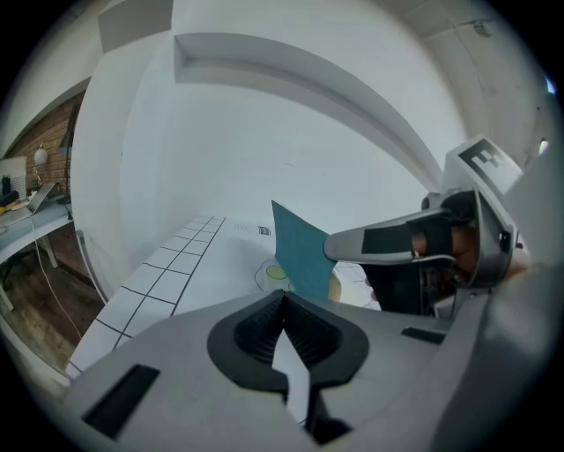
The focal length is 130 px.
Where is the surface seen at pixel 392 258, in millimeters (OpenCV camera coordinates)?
(77, 23, 76)

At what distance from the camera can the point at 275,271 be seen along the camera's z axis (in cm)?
28.7

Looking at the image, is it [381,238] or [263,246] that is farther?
[263,246]

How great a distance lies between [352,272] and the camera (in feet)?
1.15

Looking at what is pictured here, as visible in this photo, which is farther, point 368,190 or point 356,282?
point 368,190

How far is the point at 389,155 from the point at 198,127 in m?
1.05

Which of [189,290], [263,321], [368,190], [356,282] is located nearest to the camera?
[263,321]

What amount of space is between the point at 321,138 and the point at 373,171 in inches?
14.97

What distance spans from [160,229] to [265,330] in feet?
2.27

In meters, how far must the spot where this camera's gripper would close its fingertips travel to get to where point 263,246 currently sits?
0.29

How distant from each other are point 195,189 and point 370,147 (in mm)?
916

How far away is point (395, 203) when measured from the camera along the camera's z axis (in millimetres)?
776

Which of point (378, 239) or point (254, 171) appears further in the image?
point (254, 171)

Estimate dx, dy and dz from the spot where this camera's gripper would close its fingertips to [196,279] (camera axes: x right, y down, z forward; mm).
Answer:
(-158, 42, 91)

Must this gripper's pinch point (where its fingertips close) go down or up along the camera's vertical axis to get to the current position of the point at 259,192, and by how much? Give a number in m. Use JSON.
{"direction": "up", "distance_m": 0.193}

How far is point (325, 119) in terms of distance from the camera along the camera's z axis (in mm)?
513

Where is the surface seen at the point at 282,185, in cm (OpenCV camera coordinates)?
(0.4, -17.4, 57.2)

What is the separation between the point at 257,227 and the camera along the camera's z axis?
54.0 cm

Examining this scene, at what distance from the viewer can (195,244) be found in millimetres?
303

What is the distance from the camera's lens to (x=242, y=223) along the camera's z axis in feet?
1.76

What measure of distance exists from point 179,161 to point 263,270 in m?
0.54

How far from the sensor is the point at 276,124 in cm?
48.1

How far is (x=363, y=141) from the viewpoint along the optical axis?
1.926 ft

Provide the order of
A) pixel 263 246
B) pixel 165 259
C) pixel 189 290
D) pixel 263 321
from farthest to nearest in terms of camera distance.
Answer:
pixel 263 246 → pixel 165 259 → pixel 189 290 → pixel 263 321

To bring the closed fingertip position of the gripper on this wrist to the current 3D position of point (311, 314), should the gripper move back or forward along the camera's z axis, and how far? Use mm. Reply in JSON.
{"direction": "back", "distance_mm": 43}

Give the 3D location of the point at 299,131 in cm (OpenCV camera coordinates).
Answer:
(7.8, -41.2, 51.0)

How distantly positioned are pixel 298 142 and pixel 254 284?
570 mm
